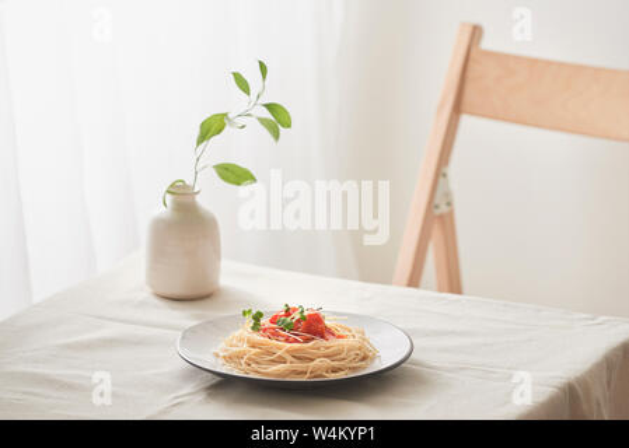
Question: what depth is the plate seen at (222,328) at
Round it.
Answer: Around 165 centimetres.

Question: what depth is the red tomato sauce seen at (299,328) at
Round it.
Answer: Around 156 centimetres.

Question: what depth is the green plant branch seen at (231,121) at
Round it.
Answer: Around 172 centimetres.

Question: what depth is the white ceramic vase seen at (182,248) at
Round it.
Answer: Around 178 centimetres.

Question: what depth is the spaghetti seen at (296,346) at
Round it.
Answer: Around 152 centimetres.

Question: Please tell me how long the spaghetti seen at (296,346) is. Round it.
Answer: Around 17 centimetres.

